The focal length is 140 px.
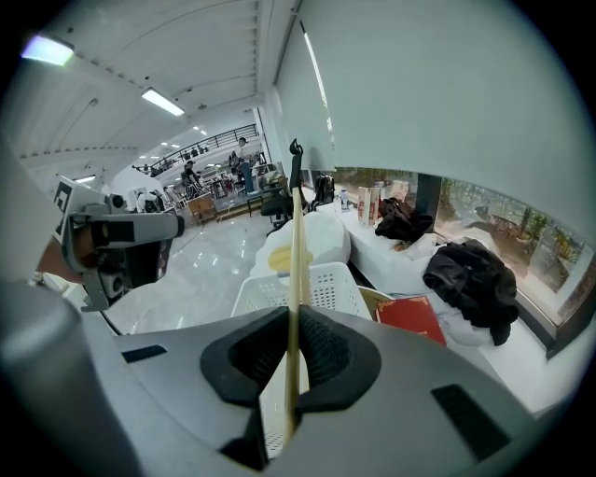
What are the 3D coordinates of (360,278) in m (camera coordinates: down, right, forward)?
(0.314, 0.487, 1.025)

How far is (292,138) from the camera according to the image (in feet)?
6.947

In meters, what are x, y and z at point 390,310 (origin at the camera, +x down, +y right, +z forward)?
(0.210, 0.269, 0.343)

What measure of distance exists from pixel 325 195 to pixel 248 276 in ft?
3.958

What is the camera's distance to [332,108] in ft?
2.910

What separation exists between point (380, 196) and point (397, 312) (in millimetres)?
772

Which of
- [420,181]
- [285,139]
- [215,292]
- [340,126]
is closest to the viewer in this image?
[420,181]

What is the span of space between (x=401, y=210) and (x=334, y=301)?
0.653 metres

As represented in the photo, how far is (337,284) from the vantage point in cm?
34.0

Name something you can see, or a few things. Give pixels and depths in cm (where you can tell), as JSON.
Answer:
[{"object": "thin wooden hanger", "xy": [298, 232]}, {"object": "white basket", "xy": [335, 288], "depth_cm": 34.9}]

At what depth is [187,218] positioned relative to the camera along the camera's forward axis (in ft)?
11.747

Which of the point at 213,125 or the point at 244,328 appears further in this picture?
the point at 213,125

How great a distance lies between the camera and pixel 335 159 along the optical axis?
1.184 m

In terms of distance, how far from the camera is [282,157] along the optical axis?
107.09 inches

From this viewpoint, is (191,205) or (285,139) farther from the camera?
(191,205)

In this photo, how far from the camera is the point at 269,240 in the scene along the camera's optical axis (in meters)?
1.435

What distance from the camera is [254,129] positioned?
3.229 metres

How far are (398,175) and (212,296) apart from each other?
6.596 feet
